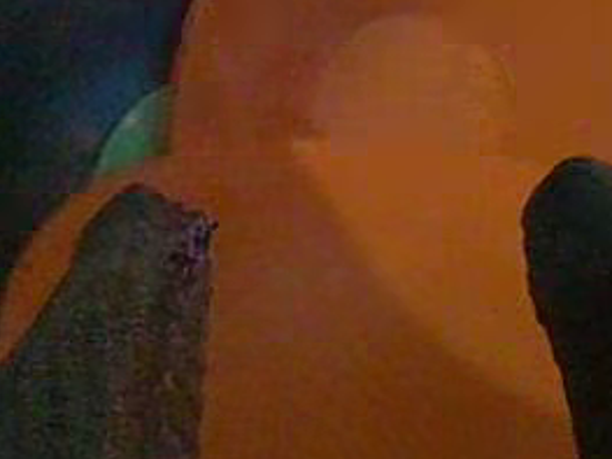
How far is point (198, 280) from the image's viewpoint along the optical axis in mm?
87

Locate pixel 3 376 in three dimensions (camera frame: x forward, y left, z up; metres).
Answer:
(0.072, 0.023, -0.011)

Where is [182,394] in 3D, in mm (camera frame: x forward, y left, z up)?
(78, 10, -14)

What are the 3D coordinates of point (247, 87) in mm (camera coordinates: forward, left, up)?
(370, 23, 56)

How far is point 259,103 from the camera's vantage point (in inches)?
14.58

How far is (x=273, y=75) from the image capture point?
1.235ft

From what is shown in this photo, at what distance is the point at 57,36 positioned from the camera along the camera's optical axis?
0.34m

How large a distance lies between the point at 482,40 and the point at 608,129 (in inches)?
2.73

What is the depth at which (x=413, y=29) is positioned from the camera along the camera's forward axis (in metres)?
0.39

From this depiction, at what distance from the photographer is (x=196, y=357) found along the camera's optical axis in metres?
0.08

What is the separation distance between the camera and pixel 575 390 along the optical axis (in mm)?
90

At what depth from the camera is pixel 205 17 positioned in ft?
1.19

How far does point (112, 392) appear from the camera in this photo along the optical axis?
0.223 ft
